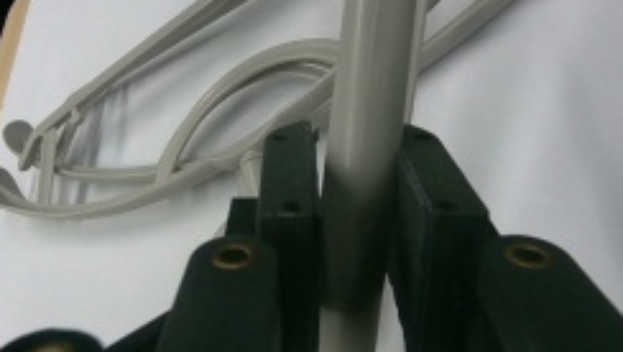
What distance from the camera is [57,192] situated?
358mm

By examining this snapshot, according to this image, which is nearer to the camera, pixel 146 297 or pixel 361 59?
pixel 361 59

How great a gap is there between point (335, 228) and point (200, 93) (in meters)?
0.23

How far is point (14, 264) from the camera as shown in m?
0.36

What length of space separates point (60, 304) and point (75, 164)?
92mm

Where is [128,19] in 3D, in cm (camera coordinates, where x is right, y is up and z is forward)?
(-13.2, 11.4, 39.0)

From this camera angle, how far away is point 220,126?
29.0 centimetres

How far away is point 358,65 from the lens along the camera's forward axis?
9.4 cm

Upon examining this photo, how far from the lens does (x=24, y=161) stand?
1.123 ft

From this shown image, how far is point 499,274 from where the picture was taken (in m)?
0.07

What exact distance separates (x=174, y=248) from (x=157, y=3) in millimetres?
189

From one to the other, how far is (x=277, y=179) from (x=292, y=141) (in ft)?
0.06

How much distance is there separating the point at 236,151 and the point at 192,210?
45 millimetres

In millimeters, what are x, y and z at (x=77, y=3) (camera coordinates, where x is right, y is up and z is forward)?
(-197, 145, 452)

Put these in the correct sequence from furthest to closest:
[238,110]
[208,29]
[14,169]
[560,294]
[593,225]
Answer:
[14,169], [208,29], [238,110], [593,225], [560,294]

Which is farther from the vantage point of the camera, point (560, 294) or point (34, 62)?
point (34, 62)

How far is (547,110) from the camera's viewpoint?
0.636 feet

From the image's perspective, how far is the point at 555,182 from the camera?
0.605 ft

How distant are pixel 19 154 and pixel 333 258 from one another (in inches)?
13.15

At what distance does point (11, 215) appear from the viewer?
15.07 inches

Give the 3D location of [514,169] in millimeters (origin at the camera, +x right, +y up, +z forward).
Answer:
(70, 3, 193)

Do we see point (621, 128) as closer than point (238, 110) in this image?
Yes

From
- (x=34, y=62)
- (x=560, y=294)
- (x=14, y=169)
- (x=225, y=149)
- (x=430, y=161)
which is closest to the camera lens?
(x=560, y=294)
